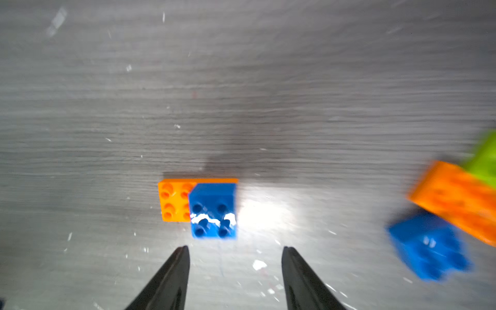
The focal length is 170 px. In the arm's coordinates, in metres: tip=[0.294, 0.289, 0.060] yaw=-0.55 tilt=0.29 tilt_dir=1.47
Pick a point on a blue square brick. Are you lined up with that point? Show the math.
Blue square brick: pixel (213, 211)
Where the gripper would land: (251, 209)
Error right in the image ~ -0.022 m
Error up in the image ~ 0.012 m
Image right, in the arm's axes = (cos(yaw), sin(yaw)) = (cos(-0.55), sin(-0.55)) = (0.853, -0.523)
Image up, in the arm's axes = (-sin(yaw), cos(yaw)) = (0.523, 0.853)
Move = error right * image right + error up * image up = -0.022 * (0.853, -0.523) + 0.012 * (0.523, 0.853) = (-0.012, 0.022) m
Goal = tip + move = (0.294, 0.289) + (-0.012, 0.022) = (0.282, 0.311) m
Distance to move = sqrt((-0.012)**2 + 0.022**2) = 0.025 m
Lined up (within 0.02 m)? 0.025 >= 0.02, so no
